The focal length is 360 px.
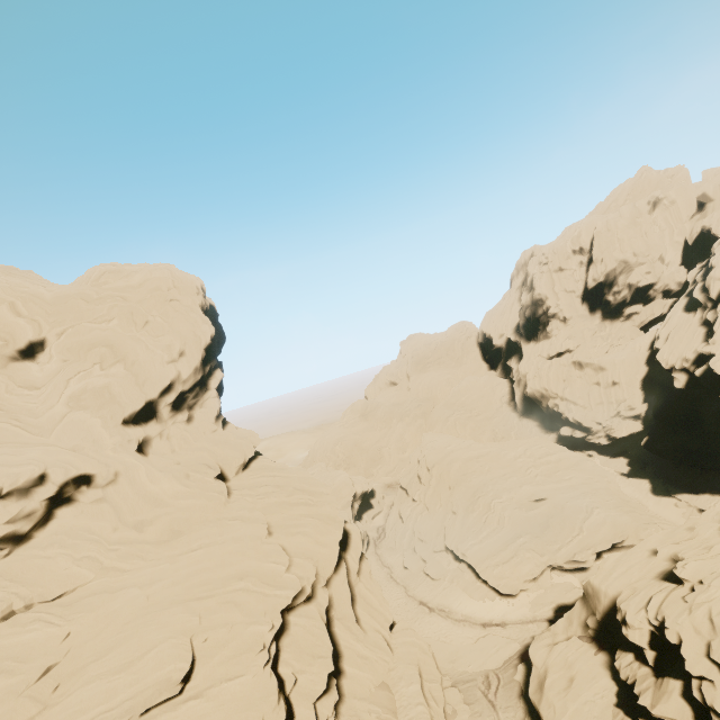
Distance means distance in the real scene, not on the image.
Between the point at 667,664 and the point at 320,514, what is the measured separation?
21.4 meters

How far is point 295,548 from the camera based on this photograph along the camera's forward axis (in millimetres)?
25484

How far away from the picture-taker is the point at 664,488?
5266cm

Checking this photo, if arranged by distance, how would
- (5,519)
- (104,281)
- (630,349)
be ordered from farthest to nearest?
1. (630,349)
2. (104,281)
3. (5,519)

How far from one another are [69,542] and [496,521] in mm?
39700

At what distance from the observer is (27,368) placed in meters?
27.4

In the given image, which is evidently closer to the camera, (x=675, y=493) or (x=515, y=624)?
(x=515, y=624)

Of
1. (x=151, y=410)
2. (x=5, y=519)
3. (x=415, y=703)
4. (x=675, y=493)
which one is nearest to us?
(x=5, y=519)

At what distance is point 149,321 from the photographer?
3091 cm

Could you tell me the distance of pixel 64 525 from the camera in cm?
2258

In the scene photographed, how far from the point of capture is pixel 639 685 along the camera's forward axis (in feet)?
59.1

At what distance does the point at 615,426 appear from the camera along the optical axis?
193 ft

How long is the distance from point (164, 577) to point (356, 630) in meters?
13.6

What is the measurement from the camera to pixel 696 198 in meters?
62.9

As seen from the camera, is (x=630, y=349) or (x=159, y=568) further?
(x=630, y=349)

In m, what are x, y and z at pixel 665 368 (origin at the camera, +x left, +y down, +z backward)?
(-43.11, 1.19, -50.81)

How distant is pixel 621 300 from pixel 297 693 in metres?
73.3

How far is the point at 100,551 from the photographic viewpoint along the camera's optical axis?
22.3 m

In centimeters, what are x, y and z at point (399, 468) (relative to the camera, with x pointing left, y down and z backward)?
(-874, 2375, -7875)

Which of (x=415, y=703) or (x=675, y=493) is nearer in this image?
(x=415, y=703)

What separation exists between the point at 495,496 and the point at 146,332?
1625 inches

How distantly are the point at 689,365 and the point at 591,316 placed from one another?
68.2 ft

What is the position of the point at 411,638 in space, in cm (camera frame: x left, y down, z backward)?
(-406, 2208, -2855)
